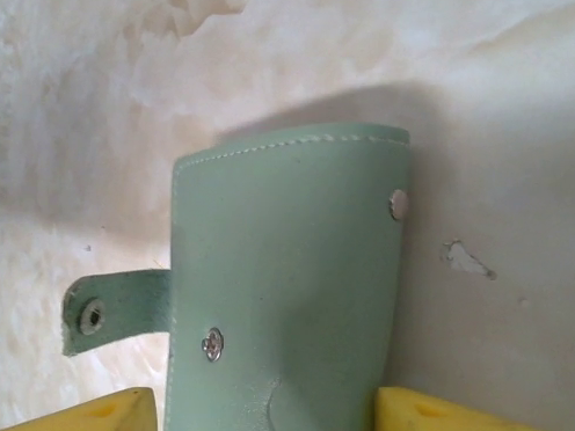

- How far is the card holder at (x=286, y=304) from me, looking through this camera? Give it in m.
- Roughly 0.098 m from the viewpoint.
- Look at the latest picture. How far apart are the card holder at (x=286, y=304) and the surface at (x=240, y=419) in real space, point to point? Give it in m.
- About 0.031 m.
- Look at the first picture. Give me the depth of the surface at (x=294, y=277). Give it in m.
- Around 0.097 m.
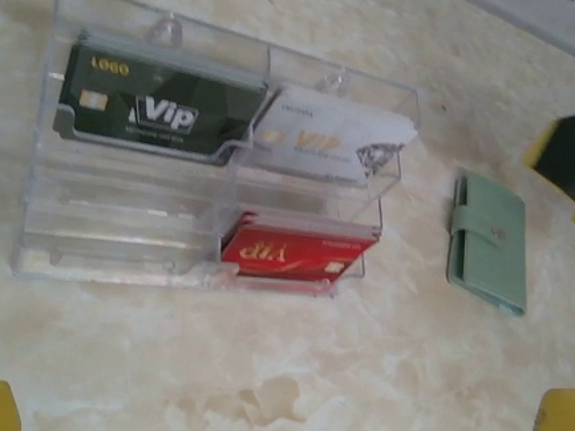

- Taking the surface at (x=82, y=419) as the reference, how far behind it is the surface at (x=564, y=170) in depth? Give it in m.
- Something like 0.066 m.
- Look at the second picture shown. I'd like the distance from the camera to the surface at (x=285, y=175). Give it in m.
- Roughly 0.299 m.
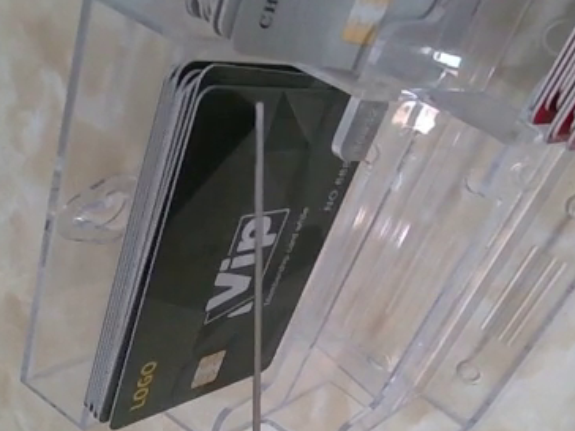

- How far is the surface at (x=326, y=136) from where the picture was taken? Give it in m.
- The surface at (x=326, y=136) sits about 0.132 m away.
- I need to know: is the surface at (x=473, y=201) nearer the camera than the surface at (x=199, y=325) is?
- nope
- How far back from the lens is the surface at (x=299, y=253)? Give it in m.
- Roughly 0.149 m.
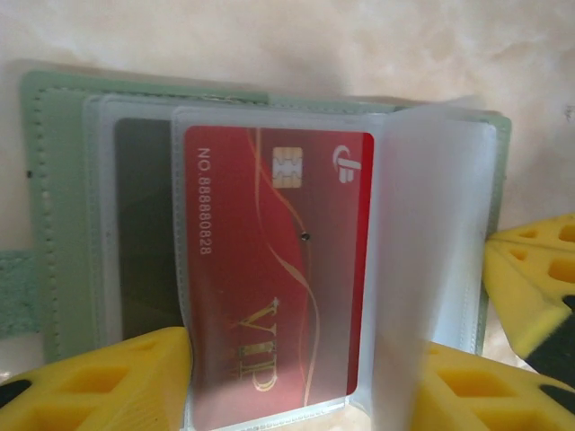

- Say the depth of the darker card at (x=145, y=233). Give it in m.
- The darker card at (x=145, y=233) sits about 0.087 m away.
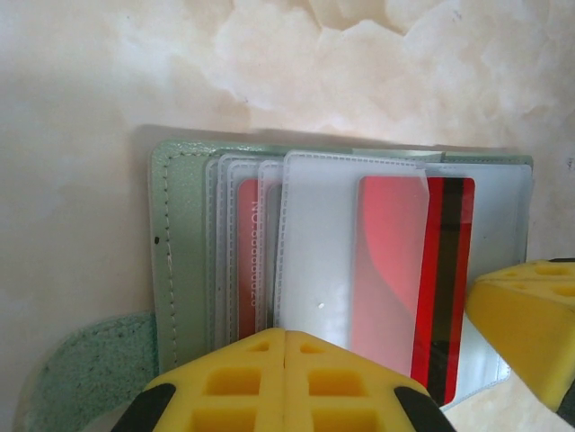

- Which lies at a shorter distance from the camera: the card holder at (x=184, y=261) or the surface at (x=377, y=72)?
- Pretty sure it's the card holder at (x=184, y=261).
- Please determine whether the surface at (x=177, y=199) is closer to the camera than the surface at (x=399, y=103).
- yep
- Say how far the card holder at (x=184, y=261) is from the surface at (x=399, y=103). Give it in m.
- Roughly 0.087 m in a straight line.
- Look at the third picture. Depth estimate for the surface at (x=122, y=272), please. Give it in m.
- It's roughly 0.125 m from the lens.
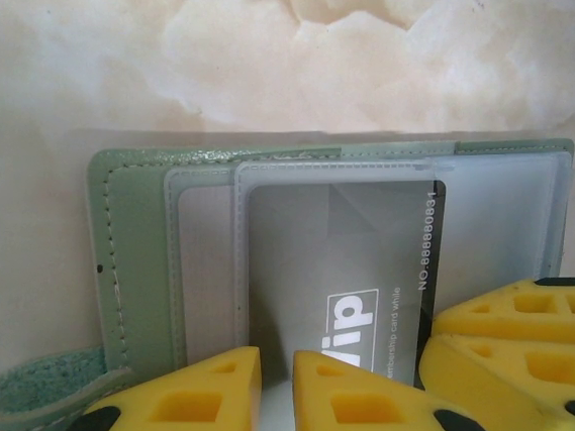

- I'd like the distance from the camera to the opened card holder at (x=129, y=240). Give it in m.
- I'd say 0.077 m.
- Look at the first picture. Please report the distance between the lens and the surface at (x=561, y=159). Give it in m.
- 0.087 m or so.
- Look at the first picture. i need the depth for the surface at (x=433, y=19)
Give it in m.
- 0.106 m, roughly.
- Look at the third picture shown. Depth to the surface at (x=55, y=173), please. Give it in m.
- Close to 0.276 m.
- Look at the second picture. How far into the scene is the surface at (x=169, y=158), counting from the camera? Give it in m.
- Looks like 0.268 m.
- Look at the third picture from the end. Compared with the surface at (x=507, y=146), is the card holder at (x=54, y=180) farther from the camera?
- nope
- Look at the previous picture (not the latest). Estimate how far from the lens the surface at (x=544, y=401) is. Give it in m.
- Close to 0.107 m.
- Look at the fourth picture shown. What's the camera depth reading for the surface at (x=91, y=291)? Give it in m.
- Somewhere near 0.086 m.
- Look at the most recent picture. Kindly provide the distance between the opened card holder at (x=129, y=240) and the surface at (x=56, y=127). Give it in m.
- It's about 0.025 m.
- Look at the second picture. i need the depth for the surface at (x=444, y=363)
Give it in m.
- Somewhere near 0.379 m.
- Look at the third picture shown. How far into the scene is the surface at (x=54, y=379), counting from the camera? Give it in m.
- 0.318 m from the camera.
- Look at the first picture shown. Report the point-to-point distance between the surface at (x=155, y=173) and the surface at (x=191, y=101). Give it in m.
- Straight line: 0.033 m.
